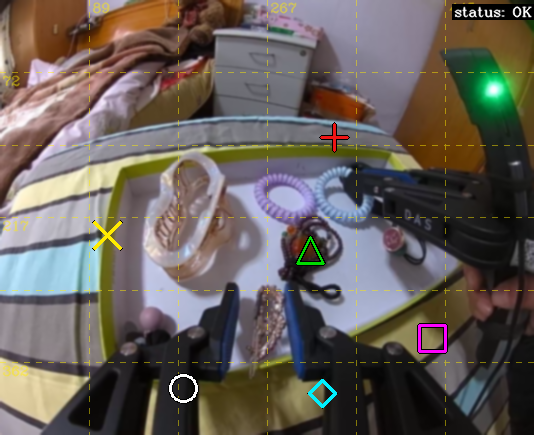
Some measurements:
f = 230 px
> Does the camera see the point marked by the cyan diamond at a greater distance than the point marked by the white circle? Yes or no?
yes
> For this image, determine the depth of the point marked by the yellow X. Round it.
It's 0.11 m away.
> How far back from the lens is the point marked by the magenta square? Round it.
Estimated at 0.13 m.
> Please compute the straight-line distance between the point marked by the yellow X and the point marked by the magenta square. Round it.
They're about 0.25 m apart.
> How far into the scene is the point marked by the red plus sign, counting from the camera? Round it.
Approximately 0.28 m.
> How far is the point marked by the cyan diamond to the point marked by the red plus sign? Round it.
My estimate is 0.29 m.
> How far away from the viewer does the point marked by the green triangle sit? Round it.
0.15 m from the camera.
